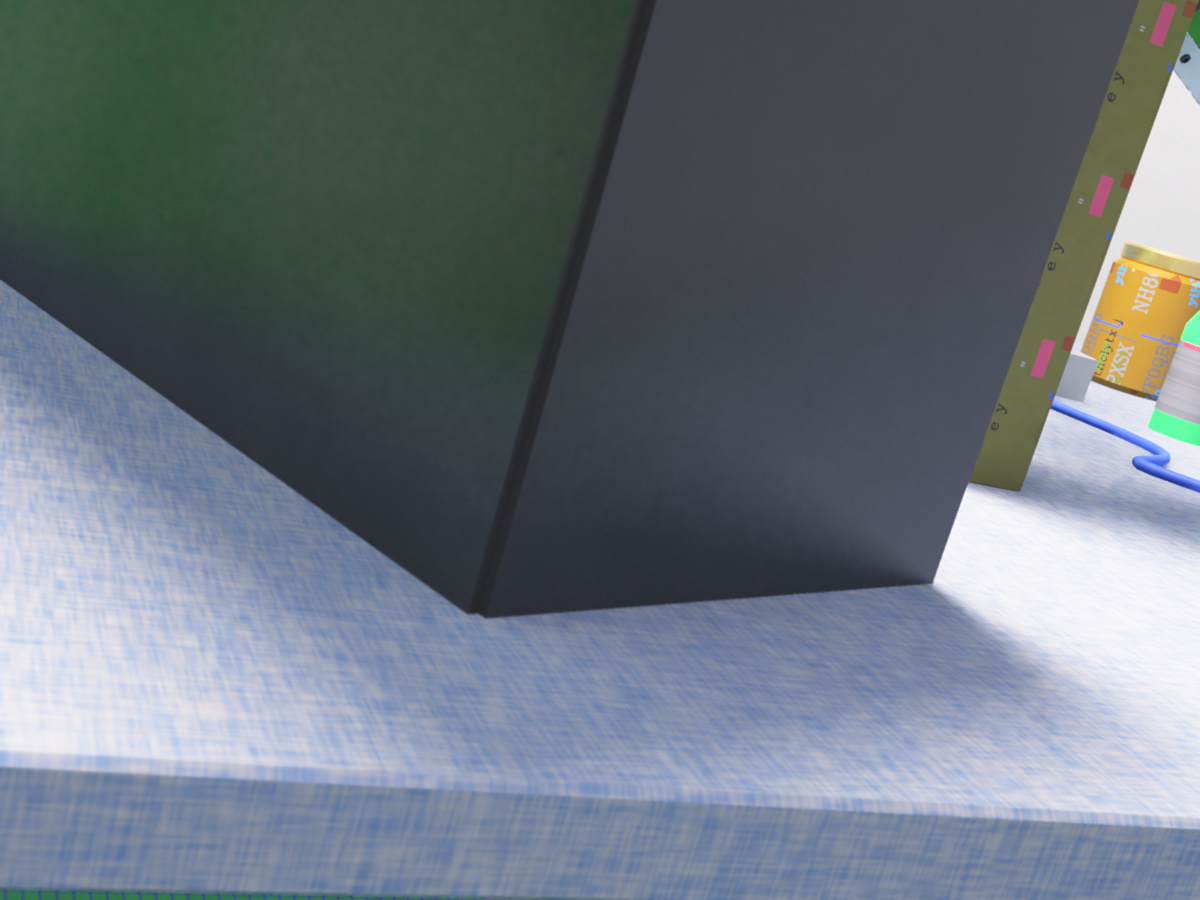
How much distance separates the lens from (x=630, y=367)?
370mm

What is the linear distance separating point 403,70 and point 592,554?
13.7 cm

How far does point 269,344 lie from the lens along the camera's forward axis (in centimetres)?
43.2

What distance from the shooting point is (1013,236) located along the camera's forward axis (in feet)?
1.534

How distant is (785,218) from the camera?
1.278ft

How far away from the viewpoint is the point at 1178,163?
321.1cm

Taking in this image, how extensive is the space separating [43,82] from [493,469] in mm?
286

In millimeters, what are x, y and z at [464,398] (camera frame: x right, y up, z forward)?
(-34, 13, 370)

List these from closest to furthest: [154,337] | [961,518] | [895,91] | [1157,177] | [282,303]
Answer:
[895,91], [282,303], [154,337], [961,518], [1157,177]

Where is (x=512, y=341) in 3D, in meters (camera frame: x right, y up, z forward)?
(-0.021, 0.026, 0.358)

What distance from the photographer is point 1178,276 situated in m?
1.245

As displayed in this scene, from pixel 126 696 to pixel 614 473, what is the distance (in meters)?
0.143

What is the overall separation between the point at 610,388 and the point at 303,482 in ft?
0.337

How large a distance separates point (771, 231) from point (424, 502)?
0.114m

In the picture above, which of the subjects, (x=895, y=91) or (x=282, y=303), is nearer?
(x=895, y=91)

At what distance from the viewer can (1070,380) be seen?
111.9 cm

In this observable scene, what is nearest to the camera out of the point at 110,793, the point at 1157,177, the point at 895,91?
the point at 110,793

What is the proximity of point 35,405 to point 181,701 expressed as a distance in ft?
0.587

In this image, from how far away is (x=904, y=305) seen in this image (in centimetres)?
44.1

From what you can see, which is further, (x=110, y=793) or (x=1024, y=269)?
(x=1024, y=269)

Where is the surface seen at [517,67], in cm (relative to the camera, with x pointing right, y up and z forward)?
(-2.0, 9.3, 35.9)

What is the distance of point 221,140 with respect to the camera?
45.3 cm
